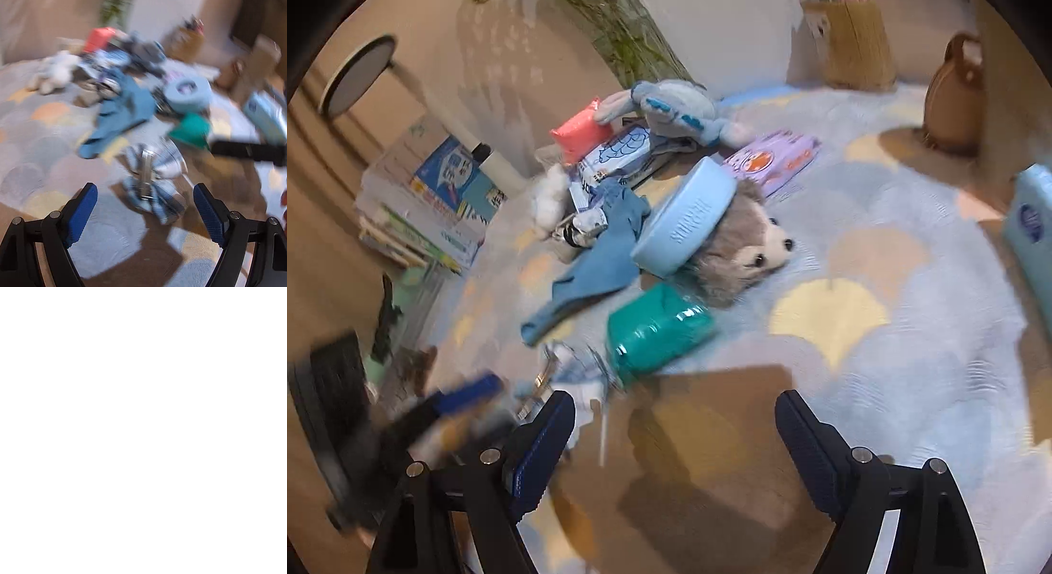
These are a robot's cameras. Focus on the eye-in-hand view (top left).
- distance from camera to the patterned cloth @ (x=25, y=138): 5.2 in.
- the checked cloth @ (x=157, y=177) camera depth: 5.5 in.
- closer: pixel (x=161, y=235) or pixel (x=23, y=130): Pixel (x=161, y=235).
- pixel (x=198, y=56) depth from viewpoint: 19.0 in.
- foreground pick, pixel (x=227, y=111) vs pixel (x=50, y=159): Pixel (x=50, y=159).
- closer to camera (pixel (x=216, y=191) vs pixel (x=242, y=43)): Pixel (x=216, y=191).
